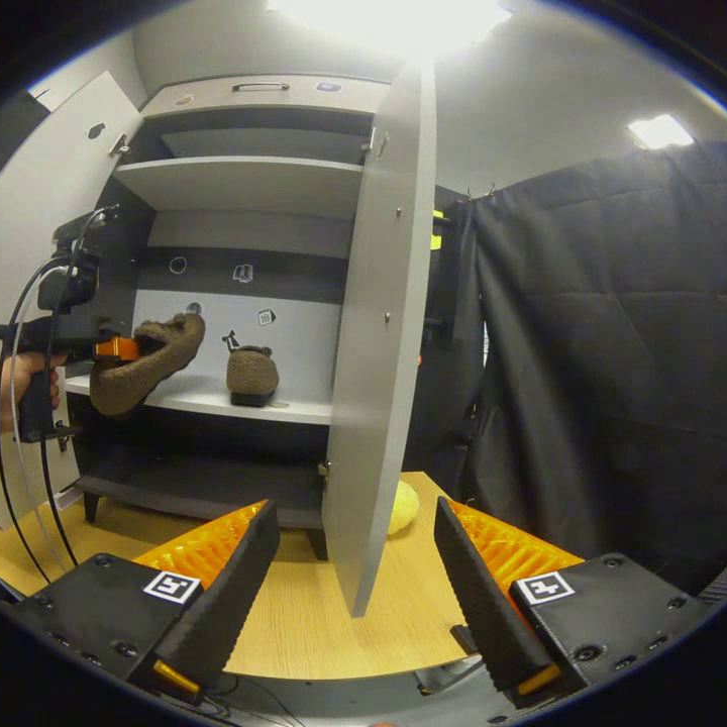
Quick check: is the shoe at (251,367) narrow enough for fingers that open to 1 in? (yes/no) No
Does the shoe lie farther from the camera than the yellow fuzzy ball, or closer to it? Closer
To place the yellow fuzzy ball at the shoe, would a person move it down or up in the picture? Up
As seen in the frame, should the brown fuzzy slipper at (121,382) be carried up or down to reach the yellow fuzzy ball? Down
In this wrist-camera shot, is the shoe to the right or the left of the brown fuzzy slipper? Right
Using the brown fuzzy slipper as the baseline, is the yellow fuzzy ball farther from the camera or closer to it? Farther
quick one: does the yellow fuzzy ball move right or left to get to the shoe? Left
